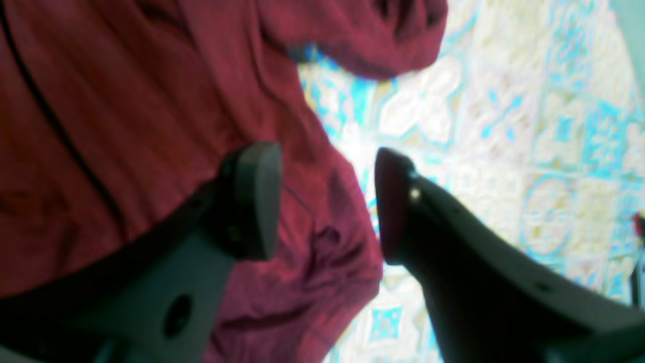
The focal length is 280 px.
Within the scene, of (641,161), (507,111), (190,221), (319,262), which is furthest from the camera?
(641,161)

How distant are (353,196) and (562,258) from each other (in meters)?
0.268

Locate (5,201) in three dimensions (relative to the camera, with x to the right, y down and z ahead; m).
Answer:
(-0.148, 0.009, 0.126)

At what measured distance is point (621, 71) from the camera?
0.307 metres

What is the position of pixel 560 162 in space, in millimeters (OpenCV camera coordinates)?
(239, -20, 275)

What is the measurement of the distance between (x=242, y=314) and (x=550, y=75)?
1.088 ft

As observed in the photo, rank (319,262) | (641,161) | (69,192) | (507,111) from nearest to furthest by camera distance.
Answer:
(69,192) → (319,262) → (507,111) → (641,161)

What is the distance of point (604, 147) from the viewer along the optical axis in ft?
0.998

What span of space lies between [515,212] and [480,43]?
15.3cm

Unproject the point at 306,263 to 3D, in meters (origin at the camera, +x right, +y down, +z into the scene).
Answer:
(-0.010, 0.053, 0.179)

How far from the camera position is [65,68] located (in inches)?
5.08

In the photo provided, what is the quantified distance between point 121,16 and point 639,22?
0.521m

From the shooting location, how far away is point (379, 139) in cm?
19.4

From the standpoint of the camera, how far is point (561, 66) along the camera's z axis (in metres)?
0.263

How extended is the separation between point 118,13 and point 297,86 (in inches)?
3.62

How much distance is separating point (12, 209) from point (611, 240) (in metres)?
0.535

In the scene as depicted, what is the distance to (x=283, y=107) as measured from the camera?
0.164 m

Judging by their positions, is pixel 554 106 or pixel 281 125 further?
pixel 554 106

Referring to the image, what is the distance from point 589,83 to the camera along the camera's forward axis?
284mm

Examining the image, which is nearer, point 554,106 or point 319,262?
point 319,262

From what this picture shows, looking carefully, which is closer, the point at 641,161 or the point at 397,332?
the point at 397,332

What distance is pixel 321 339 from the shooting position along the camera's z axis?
0.183 meters

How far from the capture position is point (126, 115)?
0.138m
